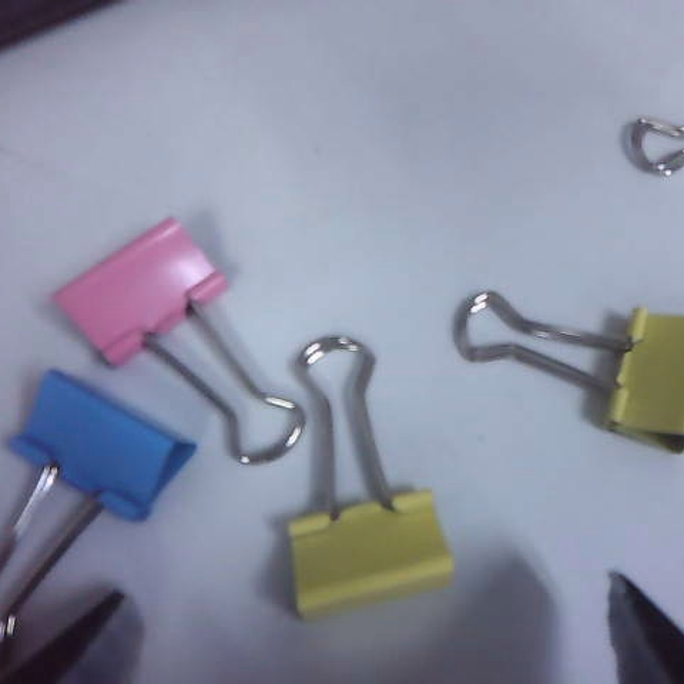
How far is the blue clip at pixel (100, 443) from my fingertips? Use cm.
5.3 centimetres

